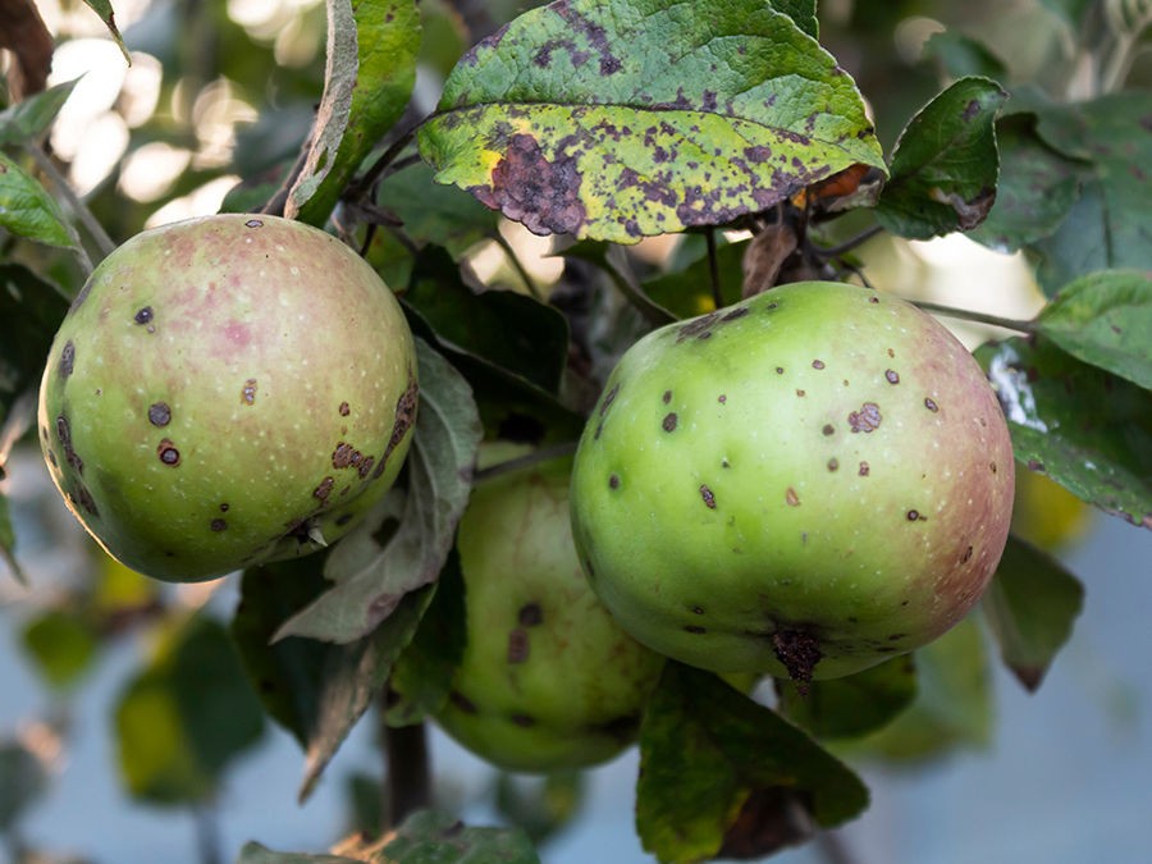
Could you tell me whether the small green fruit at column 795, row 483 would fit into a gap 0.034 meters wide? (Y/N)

N.

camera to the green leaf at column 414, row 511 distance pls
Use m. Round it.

0.34 meters, roughly.

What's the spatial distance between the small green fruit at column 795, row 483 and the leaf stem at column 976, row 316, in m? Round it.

Around 0.07 meters, point to point.

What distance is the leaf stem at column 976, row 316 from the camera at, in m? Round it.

About 0.34 meters from the camera.

